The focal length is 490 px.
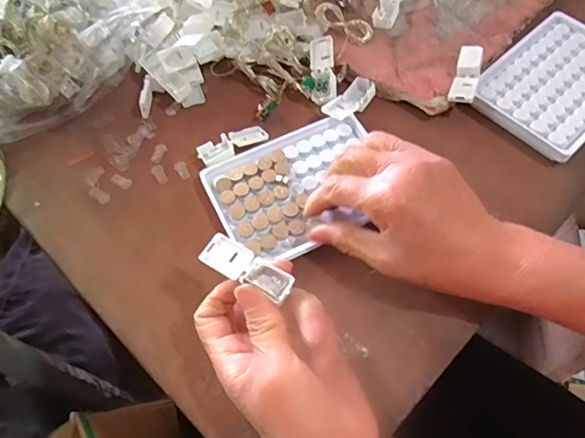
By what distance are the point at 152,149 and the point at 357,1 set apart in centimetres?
23.4

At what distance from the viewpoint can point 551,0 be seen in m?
0.45

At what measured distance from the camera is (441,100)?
389 mm

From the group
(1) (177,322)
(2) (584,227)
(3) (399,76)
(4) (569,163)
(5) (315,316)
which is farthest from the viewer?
(2) (584,227)

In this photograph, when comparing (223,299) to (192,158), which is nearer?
(223,299)

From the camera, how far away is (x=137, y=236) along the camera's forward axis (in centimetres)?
35.8

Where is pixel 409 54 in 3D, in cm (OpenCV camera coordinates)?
(9.9, -14.0, 41.7)

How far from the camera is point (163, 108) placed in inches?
16.49

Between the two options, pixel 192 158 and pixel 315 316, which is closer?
pixel 315 316

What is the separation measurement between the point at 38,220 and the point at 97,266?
0.07m

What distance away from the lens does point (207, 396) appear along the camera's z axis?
303 millimetres

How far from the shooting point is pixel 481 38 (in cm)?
42.4

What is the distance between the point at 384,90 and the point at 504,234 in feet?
0.57

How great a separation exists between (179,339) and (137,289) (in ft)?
0.15

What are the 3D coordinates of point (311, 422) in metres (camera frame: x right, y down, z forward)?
(0.009, 0.099, 0.239)

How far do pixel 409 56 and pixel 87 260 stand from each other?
30.3 cm

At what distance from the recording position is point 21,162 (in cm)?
39.9

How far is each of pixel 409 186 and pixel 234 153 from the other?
15.6 cm

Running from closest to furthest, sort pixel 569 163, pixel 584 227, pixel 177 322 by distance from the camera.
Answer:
pixel 177 322
pixel 569 163
pixel 584 227

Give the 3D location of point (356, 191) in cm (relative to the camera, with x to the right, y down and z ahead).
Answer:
(3.8, -1.6, 29.2)

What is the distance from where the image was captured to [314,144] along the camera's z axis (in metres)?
0.38

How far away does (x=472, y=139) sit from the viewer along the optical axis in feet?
1.28
